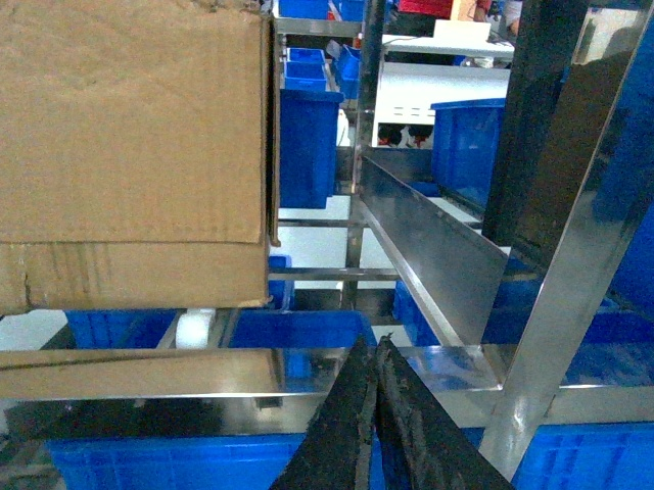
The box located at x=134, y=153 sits 24 cm from the camera.
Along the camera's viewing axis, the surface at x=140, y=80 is 23 cm out.
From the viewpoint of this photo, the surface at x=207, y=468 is 48 cm away.
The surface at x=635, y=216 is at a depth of 19 cm.
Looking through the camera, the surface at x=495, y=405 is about 26 cm away.
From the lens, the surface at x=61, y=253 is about 26 cm away.
